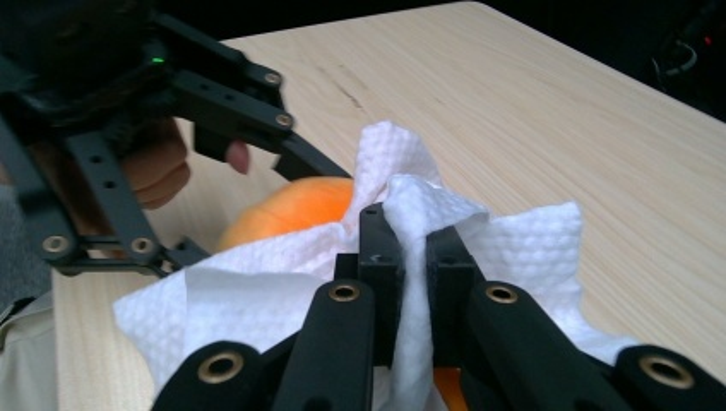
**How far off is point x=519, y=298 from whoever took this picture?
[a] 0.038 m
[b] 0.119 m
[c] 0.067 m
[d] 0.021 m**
[c] 0.067 m

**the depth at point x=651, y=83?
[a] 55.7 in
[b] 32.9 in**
[a] 55.7 in

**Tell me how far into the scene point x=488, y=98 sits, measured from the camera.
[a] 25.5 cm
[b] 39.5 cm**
[b] 39.5 cm

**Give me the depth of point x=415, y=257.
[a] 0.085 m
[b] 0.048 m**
[a] 0.085 m

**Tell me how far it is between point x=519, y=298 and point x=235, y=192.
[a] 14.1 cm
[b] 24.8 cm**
[b] 24.8 cm

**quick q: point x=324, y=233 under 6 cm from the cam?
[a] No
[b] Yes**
[a] No

